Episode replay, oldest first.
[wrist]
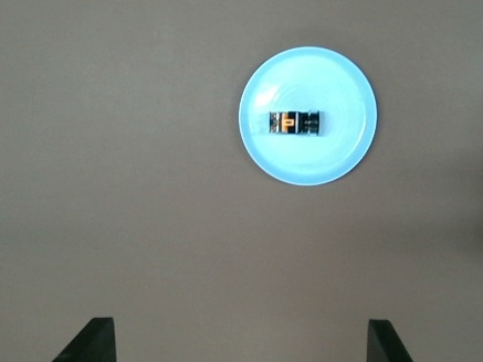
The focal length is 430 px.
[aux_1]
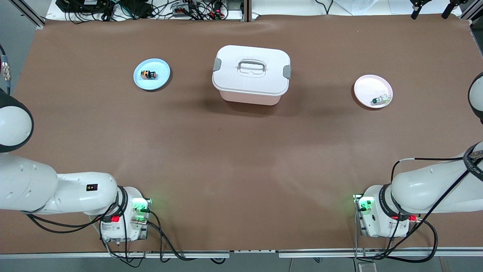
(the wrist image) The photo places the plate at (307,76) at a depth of 578 millimeters.
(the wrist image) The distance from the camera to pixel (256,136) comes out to 602 millimeters.
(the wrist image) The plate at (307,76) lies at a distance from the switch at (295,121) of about 68 millimeters.
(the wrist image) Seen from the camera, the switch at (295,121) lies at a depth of 559 millimeters.
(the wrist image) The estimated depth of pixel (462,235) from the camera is 575 millimeters.
